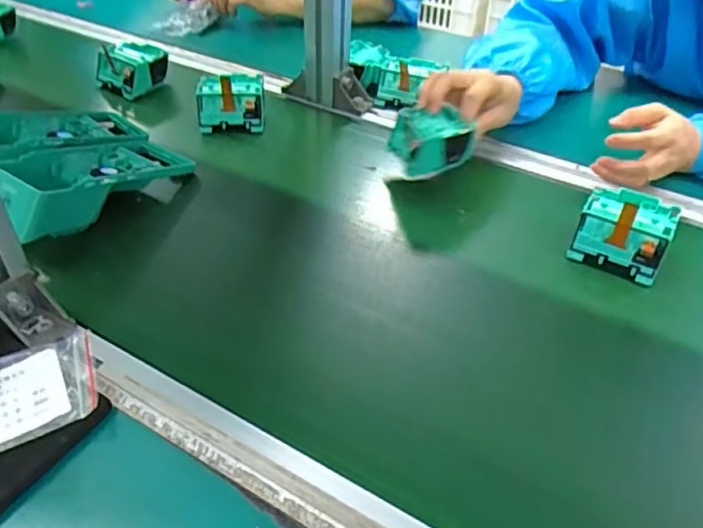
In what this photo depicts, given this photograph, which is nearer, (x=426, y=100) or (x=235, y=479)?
(x=235, y=479)

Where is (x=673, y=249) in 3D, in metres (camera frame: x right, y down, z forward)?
(0.293, -0.014, 0.541)

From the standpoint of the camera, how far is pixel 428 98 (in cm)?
60.3

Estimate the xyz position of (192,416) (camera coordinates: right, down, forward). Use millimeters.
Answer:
(-105, 101, 393)

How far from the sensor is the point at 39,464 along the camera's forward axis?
0.356m

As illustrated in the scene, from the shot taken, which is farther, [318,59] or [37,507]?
[318,59]

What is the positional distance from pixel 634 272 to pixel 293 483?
34.0cm

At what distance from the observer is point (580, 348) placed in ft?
1.576

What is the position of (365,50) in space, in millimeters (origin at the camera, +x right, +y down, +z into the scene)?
(19, -280, 783)

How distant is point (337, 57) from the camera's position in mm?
709

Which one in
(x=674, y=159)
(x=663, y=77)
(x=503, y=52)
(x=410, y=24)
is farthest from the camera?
(x=410, y=24)

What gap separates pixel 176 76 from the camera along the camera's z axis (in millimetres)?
787

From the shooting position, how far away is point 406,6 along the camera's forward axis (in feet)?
3.058

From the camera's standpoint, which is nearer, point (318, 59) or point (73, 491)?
point (73, 491)

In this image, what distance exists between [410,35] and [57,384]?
2.623 feet

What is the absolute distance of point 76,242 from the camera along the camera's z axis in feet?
1.713

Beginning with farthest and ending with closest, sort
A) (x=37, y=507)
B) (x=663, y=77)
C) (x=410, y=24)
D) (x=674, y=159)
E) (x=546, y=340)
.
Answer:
(x=410, y=24) > (x=663, y=77) > (x=674, y=159) > (x=546, y=340) > (x=37, y=507)

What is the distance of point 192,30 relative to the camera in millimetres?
918

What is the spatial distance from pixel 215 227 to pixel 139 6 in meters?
0.827

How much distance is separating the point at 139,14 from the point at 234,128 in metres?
0.662

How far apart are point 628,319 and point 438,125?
0.248m

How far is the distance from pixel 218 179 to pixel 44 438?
1.119ft

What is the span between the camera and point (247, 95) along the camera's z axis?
0.693 meters
